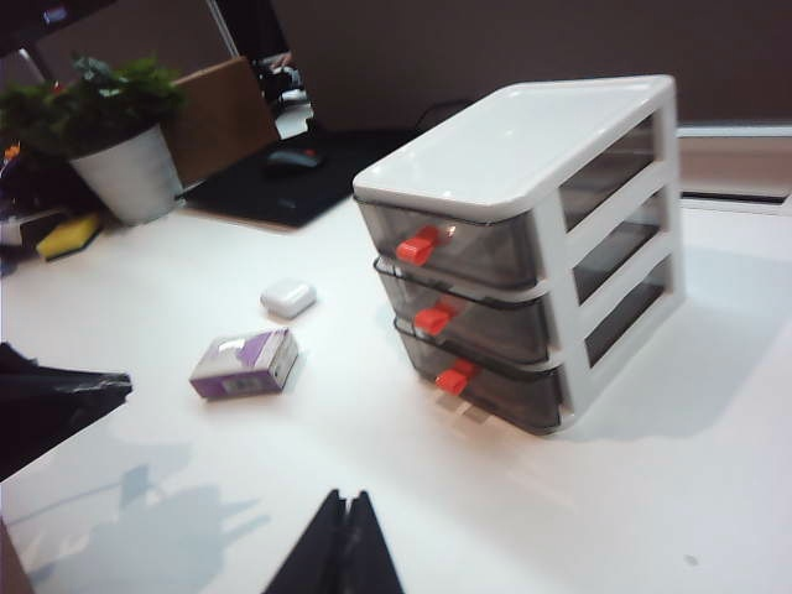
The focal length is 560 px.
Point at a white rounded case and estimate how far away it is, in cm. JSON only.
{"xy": [288, 297], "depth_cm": 54.4}
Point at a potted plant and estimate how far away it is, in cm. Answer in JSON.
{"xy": [116, 135], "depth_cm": 91.4}
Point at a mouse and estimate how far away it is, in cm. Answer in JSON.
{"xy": [291, 156], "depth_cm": 85.7}
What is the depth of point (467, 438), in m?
0.359
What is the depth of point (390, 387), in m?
0.421
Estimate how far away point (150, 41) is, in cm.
128.7
